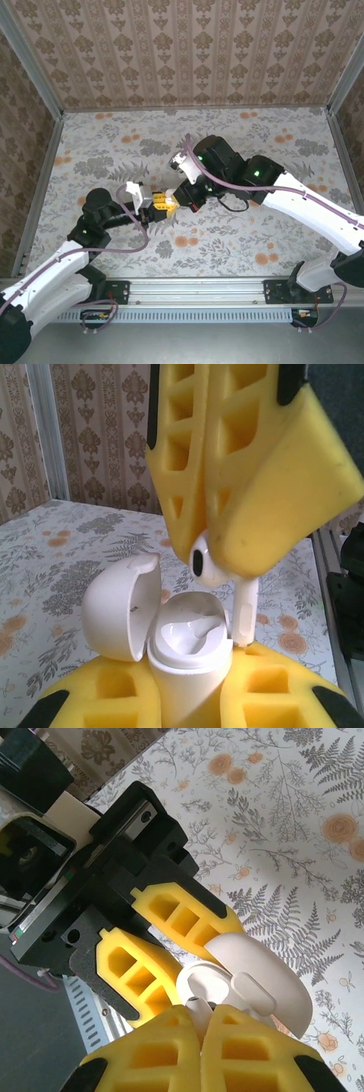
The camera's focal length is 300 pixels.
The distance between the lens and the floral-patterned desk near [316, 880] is 36 cm.
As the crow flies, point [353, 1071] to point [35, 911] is 33 cm.
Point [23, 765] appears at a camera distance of 8 cm.
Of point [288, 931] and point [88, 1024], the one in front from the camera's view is point [288, 931].
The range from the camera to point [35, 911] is 13 cm.
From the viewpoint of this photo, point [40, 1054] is 45 cm away.
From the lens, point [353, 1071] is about 29 cm away.
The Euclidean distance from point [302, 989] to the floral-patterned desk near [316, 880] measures 30 cm.
